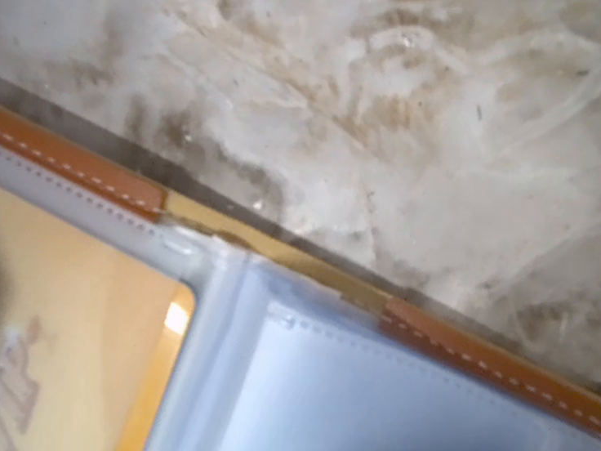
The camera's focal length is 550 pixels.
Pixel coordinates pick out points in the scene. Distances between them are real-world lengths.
Straight-line distance, pixel (236,325) to pixel (554,51): 7.0 centimetres.
Relative to the camera, pixel (96,279) sits at a depth of 10.8 centimetres.
The image puts pixel (554,51) at a depth of 8.5 centimetres.
The depth of pixel (65,257) is 10.9 centimetres.
The actual distance between pixel (96,279) and pixel (227,276) is close to 2.4 centimetres.
Seen from the camera, pixel (227,276) lies at a depth of 10.2 centimetres.
